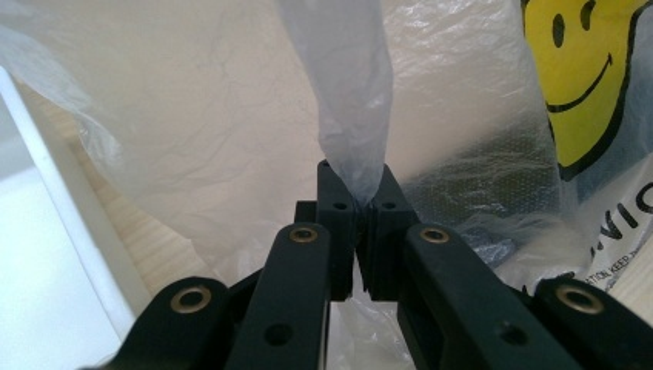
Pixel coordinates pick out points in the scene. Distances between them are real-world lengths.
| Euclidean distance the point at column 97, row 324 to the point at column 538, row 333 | 179 mm |
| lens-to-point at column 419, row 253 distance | 68 mm |
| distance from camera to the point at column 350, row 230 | 84 mm |
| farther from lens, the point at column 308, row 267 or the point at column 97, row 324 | the point at column 97, row 324 |
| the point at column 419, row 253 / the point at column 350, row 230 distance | 21 mm |
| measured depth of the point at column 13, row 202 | 178 mm |
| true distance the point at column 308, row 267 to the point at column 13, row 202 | 200 mm |
